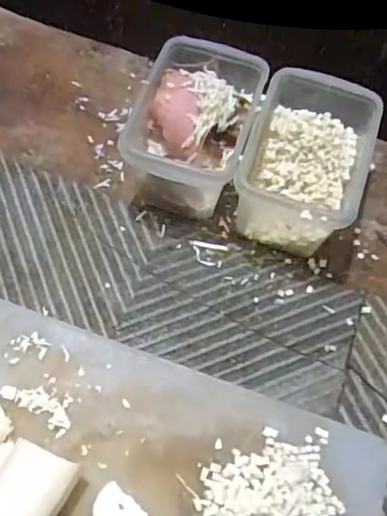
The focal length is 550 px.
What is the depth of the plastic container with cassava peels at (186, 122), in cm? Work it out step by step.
Opposite edges: (217, 43), (159, 208)
Physical span ≈ 17.1 cm
Apparent span = √((217 − 159)² + (208 − 43)²) = 175 px
Depth = focal length × physical span / apparent span = 550 × 17.1 / 175 = 53.7 cm
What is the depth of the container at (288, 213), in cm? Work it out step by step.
Opposite edges: (334, 76), (279, 247)
Physical span ≈ 17.1 cm
Apparent span = √((334 − 279)² + (247 − 76)²) = 180 px
Depth = focal length × physical span / apparent span = 550 × 17.1 / 180 = 52.2 cm
